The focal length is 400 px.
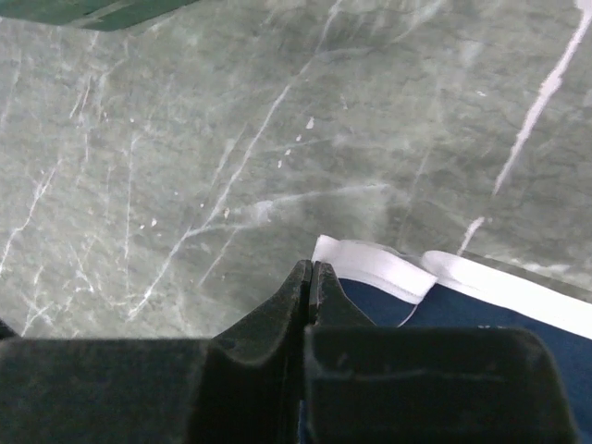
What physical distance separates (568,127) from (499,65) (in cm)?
4.0

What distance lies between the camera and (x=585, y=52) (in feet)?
0.50

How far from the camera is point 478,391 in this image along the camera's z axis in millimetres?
30

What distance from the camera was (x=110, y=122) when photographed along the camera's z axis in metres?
0.30

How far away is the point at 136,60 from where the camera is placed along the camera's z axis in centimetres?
27.1

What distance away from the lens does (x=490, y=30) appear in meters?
0.17

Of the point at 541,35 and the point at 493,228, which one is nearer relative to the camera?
the point at 541,35

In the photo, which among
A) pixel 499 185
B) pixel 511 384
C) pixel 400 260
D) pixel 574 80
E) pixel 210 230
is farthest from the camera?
pixel 210 230

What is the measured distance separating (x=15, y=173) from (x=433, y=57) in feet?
1.19

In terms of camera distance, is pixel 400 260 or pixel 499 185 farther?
pixel 400 260

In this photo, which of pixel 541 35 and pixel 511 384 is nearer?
pixel 511 384

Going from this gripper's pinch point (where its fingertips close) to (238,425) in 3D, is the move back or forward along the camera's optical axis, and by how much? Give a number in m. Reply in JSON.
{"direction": "back", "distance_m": 0.103}

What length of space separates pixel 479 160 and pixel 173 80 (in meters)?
0.19

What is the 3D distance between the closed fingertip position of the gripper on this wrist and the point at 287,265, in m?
0.10

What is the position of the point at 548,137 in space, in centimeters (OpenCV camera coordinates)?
(11.0, -3.7, 16.4)

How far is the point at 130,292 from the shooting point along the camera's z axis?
12.95 inches

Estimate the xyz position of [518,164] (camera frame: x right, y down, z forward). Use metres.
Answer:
(0.101, -0.026, 0.172)

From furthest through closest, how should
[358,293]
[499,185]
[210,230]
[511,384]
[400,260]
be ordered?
1. [210,230]
2. [358,293]
3. [400,260]
4. [499,185]
5. [511,384]

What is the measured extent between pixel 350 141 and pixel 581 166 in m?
0.11

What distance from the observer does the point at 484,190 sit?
182 mm

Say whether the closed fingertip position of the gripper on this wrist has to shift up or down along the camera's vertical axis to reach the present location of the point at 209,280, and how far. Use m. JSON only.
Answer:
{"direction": "down", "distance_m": 0.023}

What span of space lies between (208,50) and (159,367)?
240mm

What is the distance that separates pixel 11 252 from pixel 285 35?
0.35 meters

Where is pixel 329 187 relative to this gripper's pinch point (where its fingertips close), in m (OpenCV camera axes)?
(0.011, -0.037, 0.073)

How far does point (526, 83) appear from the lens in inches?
6.45

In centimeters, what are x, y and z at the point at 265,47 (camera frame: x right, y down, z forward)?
(-1.6, -9.6, 22.2)

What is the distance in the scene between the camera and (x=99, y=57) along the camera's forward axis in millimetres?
287
